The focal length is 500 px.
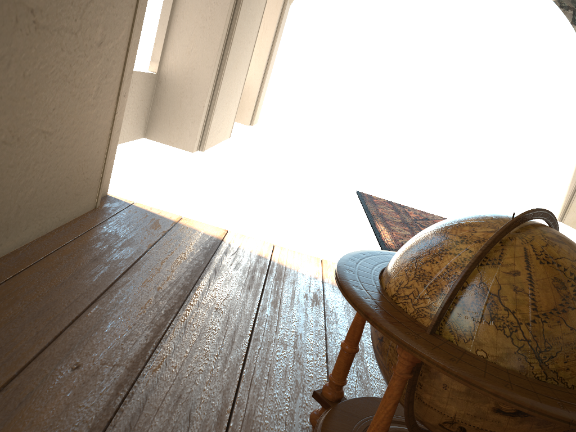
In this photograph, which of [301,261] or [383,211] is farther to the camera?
[383,211]

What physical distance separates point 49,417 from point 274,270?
2.63m

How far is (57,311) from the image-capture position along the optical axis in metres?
2.88

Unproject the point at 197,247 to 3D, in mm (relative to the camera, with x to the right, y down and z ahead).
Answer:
(-820, 193, 4531)

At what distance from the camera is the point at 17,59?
281 centimetres

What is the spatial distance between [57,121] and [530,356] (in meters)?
3.26

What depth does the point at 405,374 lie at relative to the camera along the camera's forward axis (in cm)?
158

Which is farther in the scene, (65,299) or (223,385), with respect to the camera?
(65,299)

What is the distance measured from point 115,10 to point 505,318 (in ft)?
11.9

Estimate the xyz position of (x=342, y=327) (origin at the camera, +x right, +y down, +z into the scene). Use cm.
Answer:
(42, 78, 384)

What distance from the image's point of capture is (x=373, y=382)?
3.19 m

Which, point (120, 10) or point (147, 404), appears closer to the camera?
point (147, 404)

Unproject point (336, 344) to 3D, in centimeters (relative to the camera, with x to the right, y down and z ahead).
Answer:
(34, 84, 353)

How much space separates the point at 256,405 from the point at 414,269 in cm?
129

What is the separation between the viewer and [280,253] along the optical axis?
16.6 feet

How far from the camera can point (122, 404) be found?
7.60 ft

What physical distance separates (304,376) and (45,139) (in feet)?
7.65

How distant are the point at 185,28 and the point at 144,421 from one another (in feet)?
24.6

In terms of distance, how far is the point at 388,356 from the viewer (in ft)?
5.96

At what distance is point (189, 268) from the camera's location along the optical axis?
4021mm

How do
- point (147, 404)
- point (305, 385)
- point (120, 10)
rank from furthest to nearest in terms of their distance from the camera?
point (120, 10), point (305, 385), point (147, 404)

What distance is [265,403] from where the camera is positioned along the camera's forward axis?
2.65m

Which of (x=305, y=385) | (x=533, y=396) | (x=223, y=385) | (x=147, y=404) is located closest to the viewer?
(x=533, y=396)
